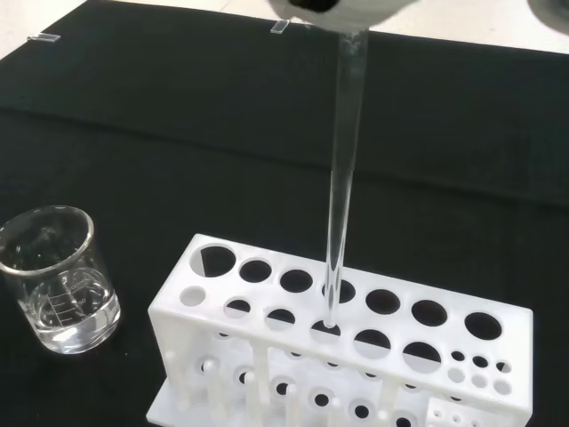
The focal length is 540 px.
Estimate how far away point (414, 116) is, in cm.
65.7
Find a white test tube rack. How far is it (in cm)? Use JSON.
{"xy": [356, 357], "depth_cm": 31.4}
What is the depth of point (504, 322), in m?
0.33
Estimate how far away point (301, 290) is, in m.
0.37
